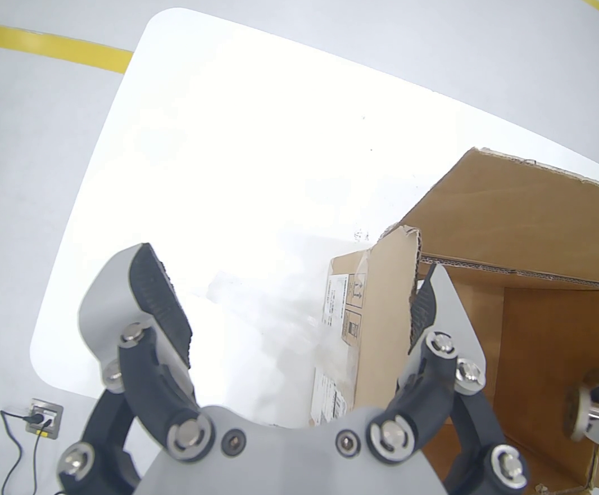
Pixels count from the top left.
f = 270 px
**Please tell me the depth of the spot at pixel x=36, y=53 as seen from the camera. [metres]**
0.949 metres

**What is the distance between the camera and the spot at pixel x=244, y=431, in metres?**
0.054 metres

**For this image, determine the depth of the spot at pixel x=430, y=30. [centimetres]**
123.1 centimetres

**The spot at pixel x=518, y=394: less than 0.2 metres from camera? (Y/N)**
N

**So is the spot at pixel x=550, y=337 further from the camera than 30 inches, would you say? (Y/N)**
N

